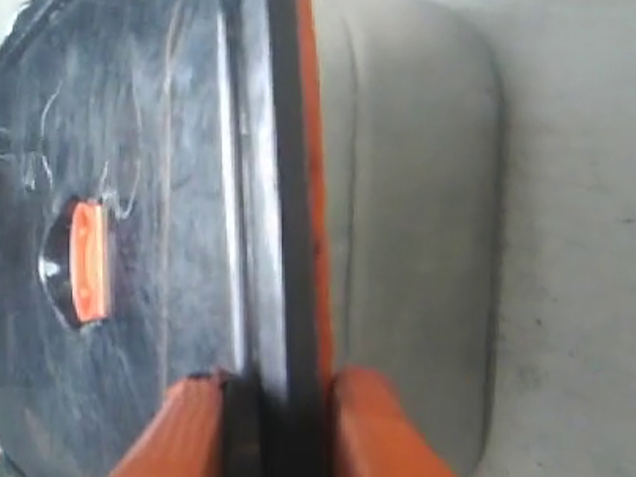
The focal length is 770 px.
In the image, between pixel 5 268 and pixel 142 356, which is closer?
pixel 142 356

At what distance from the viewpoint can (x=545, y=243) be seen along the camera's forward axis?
0.556ft

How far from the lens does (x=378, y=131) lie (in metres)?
0.162

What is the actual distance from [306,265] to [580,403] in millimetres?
84

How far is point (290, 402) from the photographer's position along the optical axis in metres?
0.106

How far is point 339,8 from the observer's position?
0.163m

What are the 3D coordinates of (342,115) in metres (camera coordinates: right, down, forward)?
(0.005, -0.025, 0.157)

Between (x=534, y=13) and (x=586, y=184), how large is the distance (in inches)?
1.53

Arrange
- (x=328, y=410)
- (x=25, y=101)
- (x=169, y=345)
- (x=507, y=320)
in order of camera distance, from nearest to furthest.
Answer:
1. (x=328, y=410)
2. (x=169, y=345)
3. (x=507, y=320)
4. (x=25, y=101)

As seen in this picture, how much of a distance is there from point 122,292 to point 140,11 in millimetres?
59

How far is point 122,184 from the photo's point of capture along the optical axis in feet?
0.546

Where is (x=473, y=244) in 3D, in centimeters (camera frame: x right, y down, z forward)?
(3.5, 0.1, 17.8)

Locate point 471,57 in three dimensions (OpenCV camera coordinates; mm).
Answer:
(34, -40, 175)

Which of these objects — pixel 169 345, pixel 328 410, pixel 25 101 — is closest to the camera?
pixel 328 410

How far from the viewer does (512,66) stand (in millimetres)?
174

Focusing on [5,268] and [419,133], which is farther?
[5,268]

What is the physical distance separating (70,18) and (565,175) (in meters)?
0.124

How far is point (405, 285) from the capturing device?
0.557 ft

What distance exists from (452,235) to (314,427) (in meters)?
0.087

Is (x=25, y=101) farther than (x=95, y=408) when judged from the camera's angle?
Yes

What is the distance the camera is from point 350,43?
0.160 m

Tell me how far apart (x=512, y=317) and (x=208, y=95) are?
9.0 cm

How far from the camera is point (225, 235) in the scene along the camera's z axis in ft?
0.405
